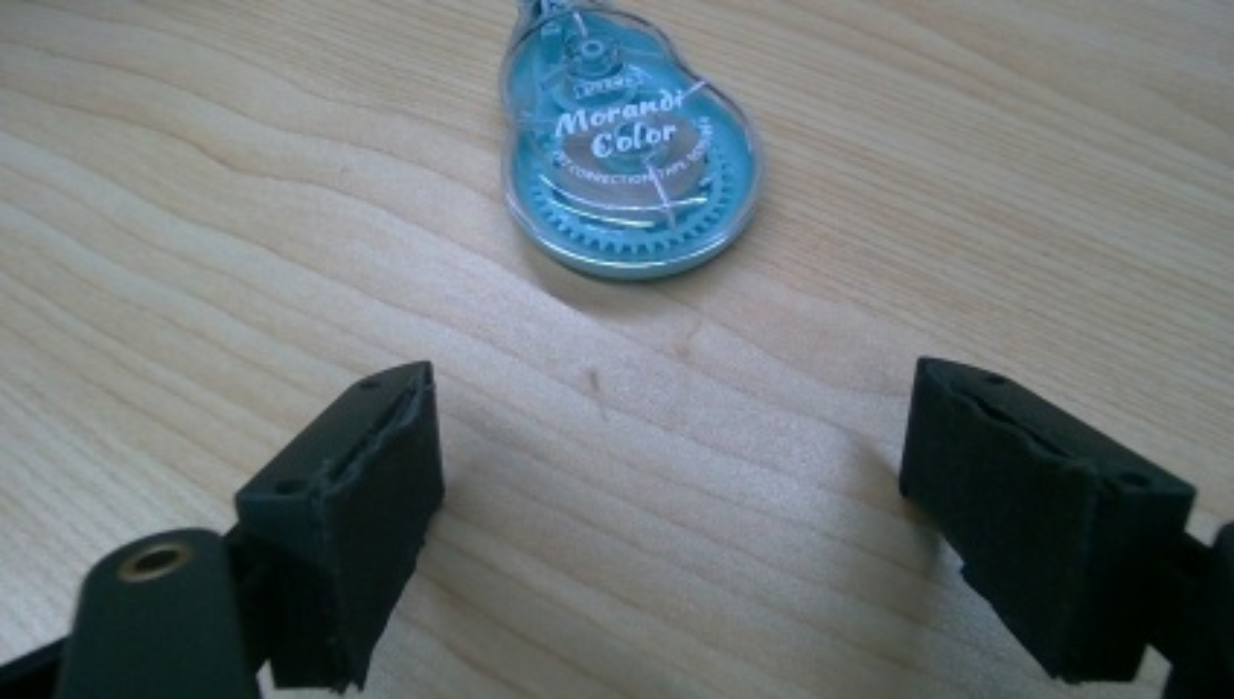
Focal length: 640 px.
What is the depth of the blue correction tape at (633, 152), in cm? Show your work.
Actual size: about 5.0 cm
Edge pixels: (510, 139), (755, 139)
Size in pixels = 755 - 510 = 245 px
Depth = focal length * actual size / size in pixels = 640 * 5.0 / 245 = 13.1 cm
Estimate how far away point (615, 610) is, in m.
0.09
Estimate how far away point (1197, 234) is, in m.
0.13
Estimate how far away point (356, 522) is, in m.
0.06
